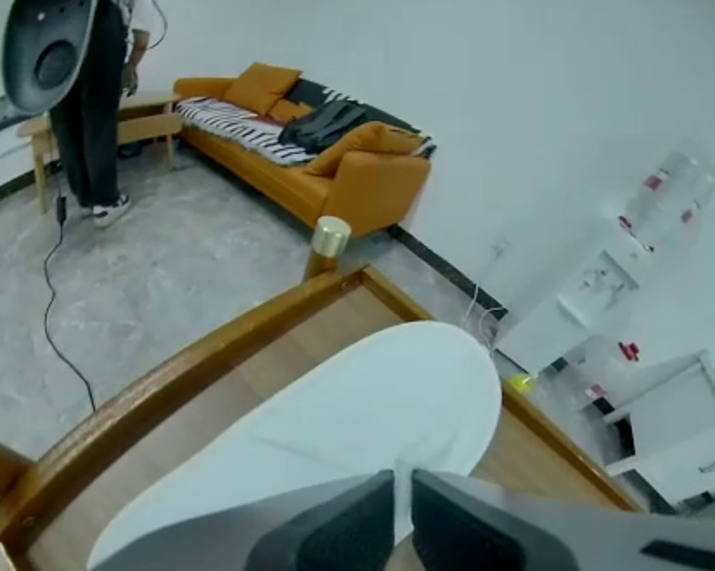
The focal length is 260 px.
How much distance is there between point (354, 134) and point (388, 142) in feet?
0.472

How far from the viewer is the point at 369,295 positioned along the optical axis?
213 millimetres

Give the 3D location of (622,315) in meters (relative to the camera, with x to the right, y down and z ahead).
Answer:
(1.363, 0.086, 0.950)

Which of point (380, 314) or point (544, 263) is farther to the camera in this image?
point (544, 263)

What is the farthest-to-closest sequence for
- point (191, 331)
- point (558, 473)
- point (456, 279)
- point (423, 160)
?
point (456, 279) > point (423, 160) > point (191, 331) > point (558, 473)

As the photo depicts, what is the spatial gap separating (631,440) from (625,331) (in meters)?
0.908

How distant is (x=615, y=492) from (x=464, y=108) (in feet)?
5.064

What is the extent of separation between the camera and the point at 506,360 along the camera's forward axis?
1182 mm

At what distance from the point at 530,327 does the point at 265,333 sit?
1.270 meters

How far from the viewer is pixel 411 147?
4.039ft

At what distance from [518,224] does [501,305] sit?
1.578 feet

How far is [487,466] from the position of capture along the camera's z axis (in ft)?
0.441

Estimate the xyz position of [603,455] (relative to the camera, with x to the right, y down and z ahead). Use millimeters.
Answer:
(1417, 931, 891)

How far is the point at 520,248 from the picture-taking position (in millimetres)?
1230

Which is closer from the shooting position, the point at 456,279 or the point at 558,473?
the point at 558,473

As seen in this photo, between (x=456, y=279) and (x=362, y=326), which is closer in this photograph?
(x=362, y=326)

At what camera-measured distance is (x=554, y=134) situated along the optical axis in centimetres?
95.6

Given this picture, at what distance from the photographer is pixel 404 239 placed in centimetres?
165.4

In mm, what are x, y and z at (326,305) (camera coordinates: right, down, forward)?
(-23, 14, 190)

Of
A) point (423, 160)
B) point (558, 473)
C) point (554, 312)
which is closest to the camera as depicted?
point (558, 473)

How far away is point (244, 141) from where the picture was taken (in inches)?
48.83

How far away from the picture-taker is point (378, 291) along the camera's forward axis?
0.213m

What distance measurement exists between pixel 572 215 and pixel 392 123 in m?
1.037
